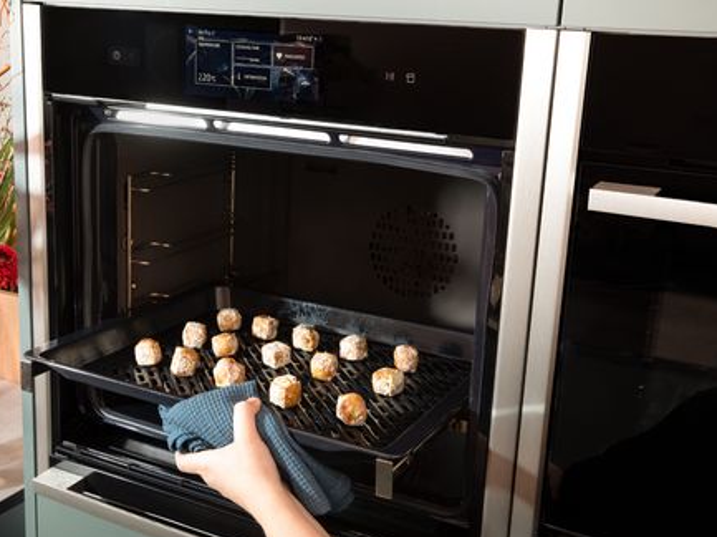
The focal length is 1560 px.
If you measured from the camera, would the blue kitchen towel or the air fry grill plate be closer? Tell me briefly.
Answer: Going with the blue kitchen towel.
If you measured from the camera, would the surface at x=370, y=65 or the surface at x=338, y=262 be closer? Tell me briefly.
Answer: Going with the surface at x=370, y=65.
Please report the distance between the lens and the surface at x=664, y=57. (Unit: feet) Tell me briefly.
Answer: The camera is 4.4 feet from the surface at x=664, y=57.
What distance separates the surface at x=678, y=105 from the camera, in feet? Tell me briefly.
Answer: About 4.4 feet.
